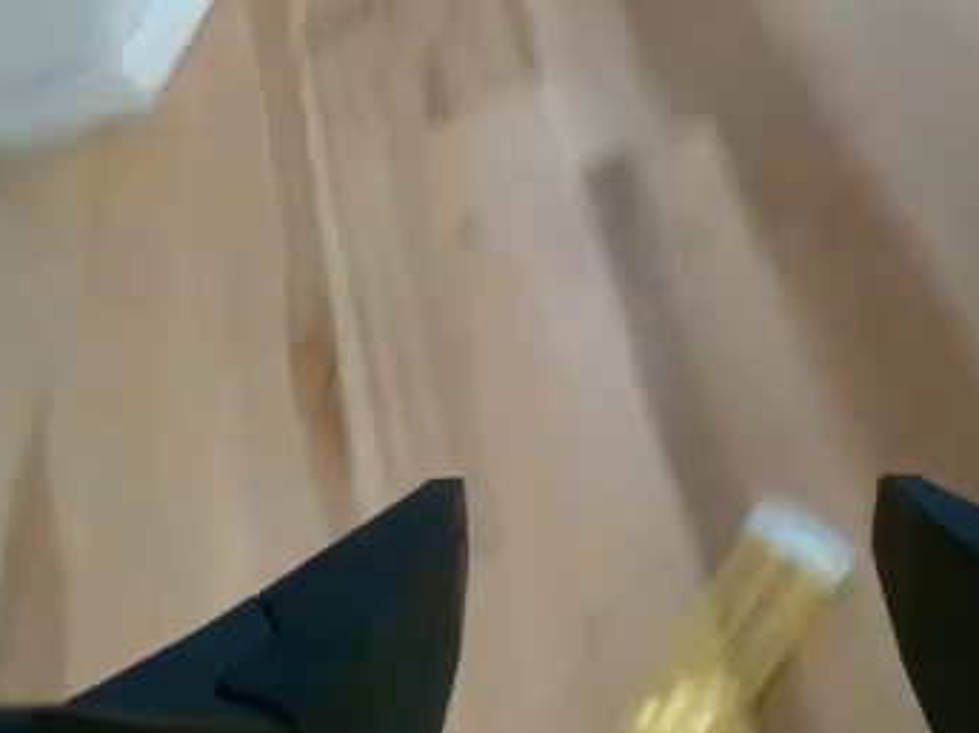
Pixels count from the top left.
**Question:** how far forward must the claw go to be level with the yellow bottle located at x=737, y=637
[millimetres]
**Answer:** About 90 millimetres

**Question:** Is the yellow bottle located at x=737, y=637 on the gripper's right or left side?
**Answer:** Right

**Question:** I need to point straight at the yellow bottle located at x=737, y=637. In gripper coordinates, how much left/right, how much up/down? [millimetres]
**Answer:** 23 millimetres to the right, 88 millimetres down

